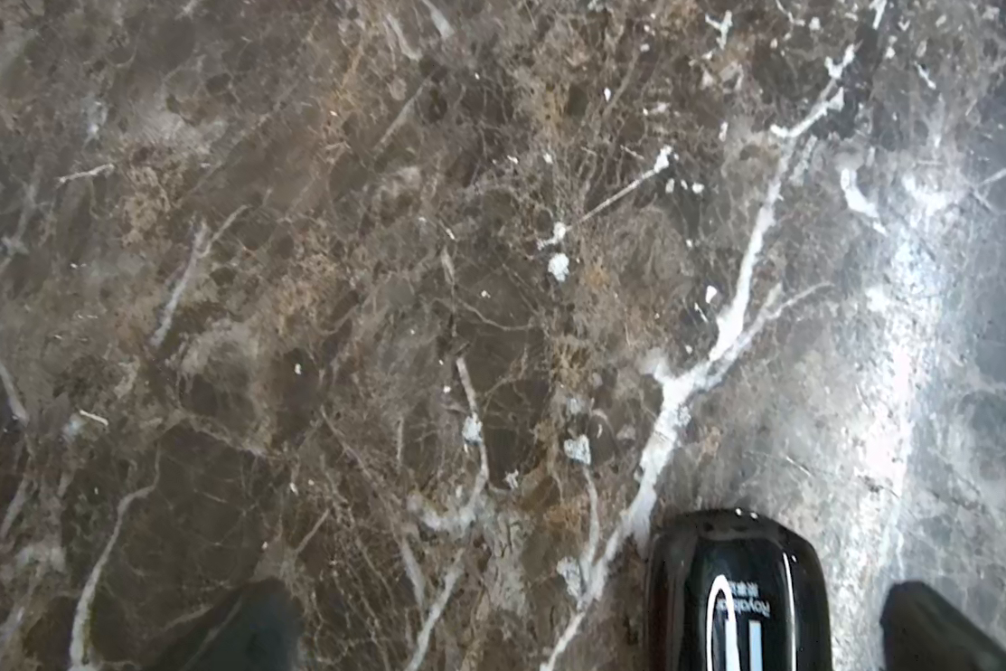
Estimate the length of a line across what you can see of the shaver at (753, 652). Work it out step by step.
Real size ≈ 5.4 cm
Edge pixels: (646, 651), (831, 653)
Apparent size = √((831 − 646)² + (653 − 651)²) = 185 px
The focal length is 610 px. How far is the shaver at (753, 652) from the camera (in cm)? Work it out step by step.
Distance from the camera = focal length × real size ÷ apparent size = 610 × 5.4 ÷ 185 = 17.8 cm
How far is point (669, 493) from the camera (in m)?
0.214
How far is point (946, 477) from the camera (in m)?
0.210
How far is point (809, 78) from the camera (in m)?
0.240
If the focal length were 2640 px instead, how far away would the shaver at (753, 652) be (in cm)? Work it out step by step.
Distance from the camera = focal length × real size ÷ apparent size = 2640 × 5.4 ÷ 185 = 77.1 cm
